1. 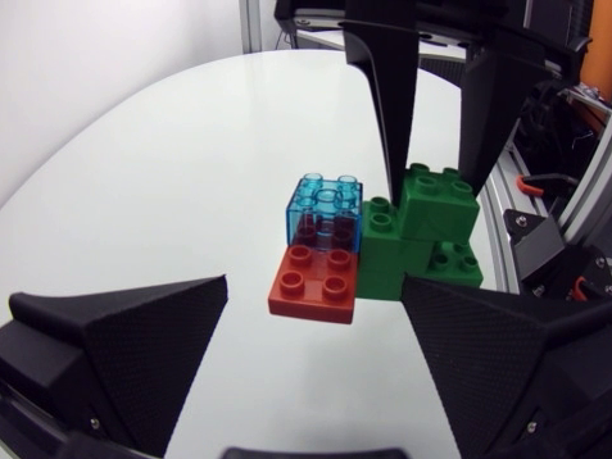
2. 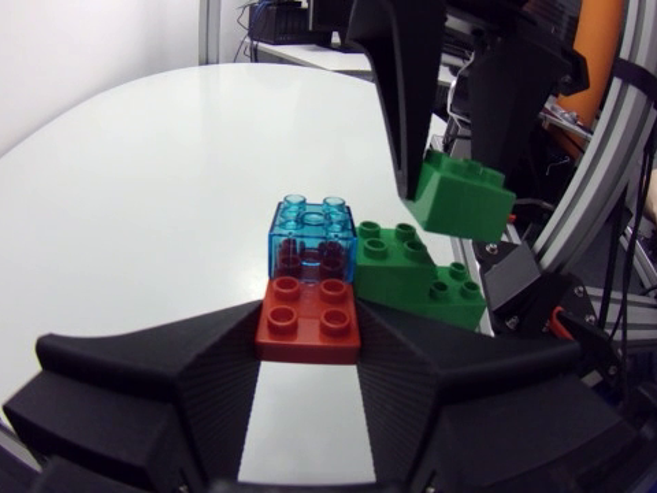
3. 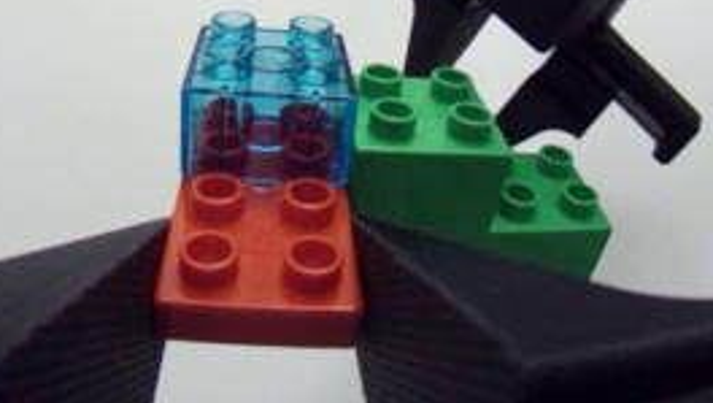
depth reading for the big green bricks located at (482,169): 12 cm
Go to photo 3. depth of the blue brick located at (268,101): 11 cm
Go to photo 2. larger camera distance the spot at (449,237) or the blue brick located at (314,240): the spot at (449,237)
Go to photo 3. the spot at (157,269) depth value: 9 cm
